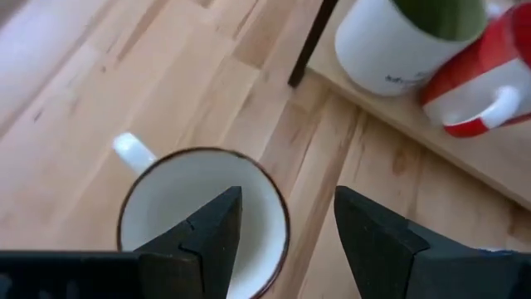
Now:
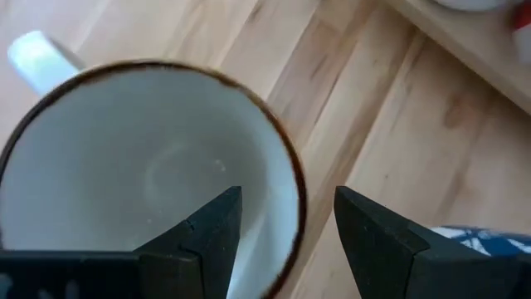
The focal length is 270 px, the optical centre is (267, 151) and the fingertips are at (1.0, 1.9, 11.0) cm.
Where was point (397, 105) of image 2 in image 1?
[356, 158]
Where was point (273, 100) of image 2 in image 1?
[264, 161]
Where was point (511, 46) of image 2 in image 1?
[424, 116]
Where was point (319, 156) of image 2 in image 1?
[302, 201]
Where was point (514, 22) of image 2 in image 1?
[421, 102]
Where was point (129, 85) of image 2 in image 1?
[187, 162]
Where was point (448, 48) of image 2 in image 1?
[382, 120]
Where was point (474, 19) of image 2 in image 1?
[393, 101]
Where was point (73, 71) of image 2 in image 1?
[151, 155]
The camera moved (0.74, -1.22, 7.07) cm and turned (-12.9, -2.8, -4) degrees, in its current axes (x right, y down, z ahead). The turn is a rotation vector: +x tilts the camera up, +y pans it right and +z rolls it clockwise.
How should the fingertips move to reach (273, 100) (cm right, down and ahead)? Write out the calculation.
In image 1: (264, 161)
Lens distortion: small
Without the rotation = (264, 161) rotated by (12.9, 2.8, 4) degrees = (279, 100)
Disparity in x = 279 - 273 = 6 px, too small to triangulate
Depth by eye ~ 21.1 cm
Right of the camera = (x - centre x) * depth / focal length = (273 - 267) * 21.1 / 270 = 0.5 cm
Down from the camera = (y - centre y) * depth / focal length = (100 - 151) * 21.1 / 270 = -4.0 cm
From the fingertips = (right, down, depth) - fingertips = (0.5, -4.0, 21.1) - (1.0, 1.9, 11.0) = (-0.5, -5.9, 10.1) cm
Between the fingers? no
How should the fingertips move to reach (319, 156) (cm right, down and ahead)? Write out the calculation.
In image 1: (302, 201)
Lens distortion: small
Without the rotation = (302, 201) rotated by (12.9, 2.8, 4) degrees = (313, 143)
Disparity in y = 143 - 156 = -13 px
Pixels from centre = 143 - 151 = -8 px
Depth = (focal length * move down - pixels from centre * move ahead) / disparity = (270 * (-1.22) - (-8) * 7.07) / (-13) = (-329.4 - (-56.56)) / (-13) = -272.84 / (-13) = 21.0 cm
Right of the camera = (x - centre x) * depth / focal length = (319 - 267) * 21.0 / 270 = 4.0 cm
Down from the camera = (y - centre y) * depth / focal length = (156 - 151) * 21.0 / 270 = 0.4 cm
From the fingertips = (right, down, depth) - fingertips = (4.0, 0.4, 21.0) - (1.0, 1.9, 11.0) = (3.0, -1.5, 10.0) cm
Between the fingers? no
